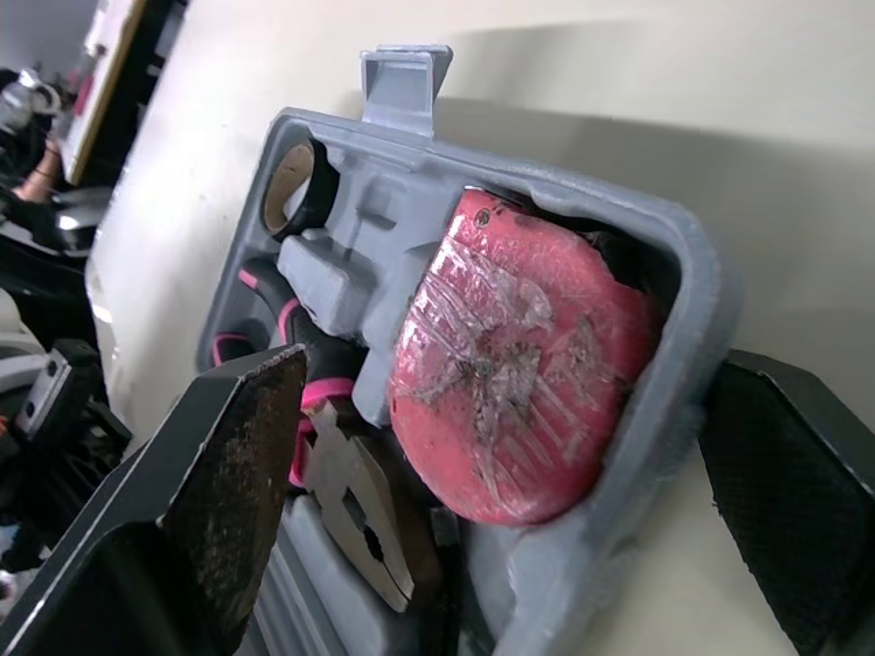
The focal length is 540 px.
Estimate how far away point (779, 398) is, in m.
0.07
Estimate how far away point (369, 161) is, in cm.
15.2
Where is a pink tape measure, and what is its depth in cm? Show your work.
Pixel: (521, 398)
Edge pixels: (449, 506), (577, 233)
Size in pixels = √((577 - 449)² + (506 - 233)²) = 302 px
True size ≈ 5.4 cm
Depth = focal length × true size / size in pixels = 540 × 5.4 / 302 = 9.7 cm
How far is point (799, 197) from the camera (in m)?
0.09
